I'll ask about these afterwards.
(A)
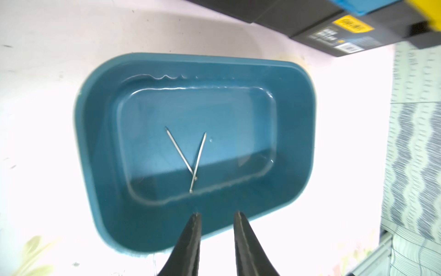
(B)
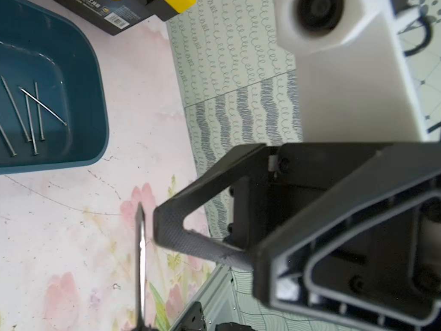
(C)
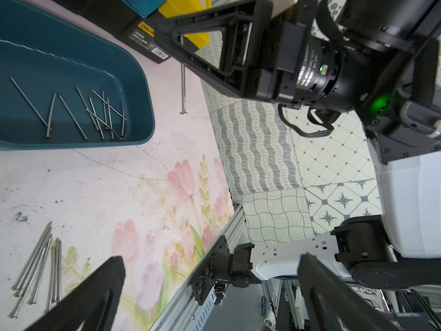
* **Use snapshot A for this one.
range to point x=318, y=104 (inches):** 11.5
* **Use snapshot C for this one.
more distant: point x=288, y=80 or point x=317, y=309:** point x=288, y=80
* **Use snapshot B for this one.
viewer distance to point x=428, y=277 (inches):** 4.7
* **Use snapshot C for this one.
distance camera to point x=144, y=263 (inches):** 14.3
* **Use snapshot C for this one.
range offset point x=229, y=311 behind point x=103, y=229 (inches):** 11.5
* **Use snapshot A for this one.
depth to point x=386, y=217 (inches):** 20.2
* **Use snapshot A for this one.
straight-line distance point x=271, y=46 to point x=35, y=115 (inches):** 11.3
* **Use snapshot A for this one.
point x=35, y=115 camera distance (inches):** 5.6
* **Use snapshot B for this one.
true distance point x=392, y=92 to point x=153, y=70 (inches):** 20.8
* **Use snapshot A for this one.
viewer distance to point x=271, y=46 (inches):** 9.2
